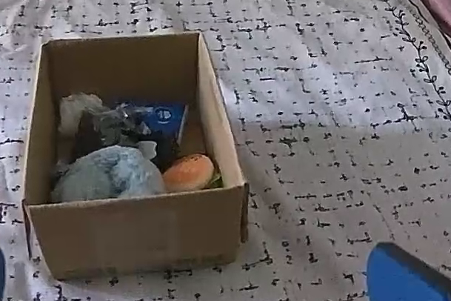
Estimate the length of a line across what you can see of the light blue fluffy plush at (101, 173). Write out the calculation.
Actual span ~ 7.7 cm
Edges: (61, 176), (158, 169)
Span in pixels = sqrt((158 - 61)**2 + (176 - 169)**2) = 97 px
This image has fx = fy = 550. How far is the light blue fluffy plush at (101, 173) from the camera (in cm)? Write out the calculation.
Depth = focal length * actual span / span in pixels = 550 * 7.7 / 97 = 43.7 cm
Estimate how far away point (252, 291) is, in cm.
42.1
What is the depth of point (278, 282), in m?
0.424
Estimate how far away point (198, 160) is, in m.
0.459
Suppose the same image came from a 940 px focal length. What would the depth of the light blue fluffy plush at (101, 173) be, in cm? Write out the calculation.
Depth = focal length * actual span / span in pixels = 940 * 7.7 / 97 = 74.6 cm
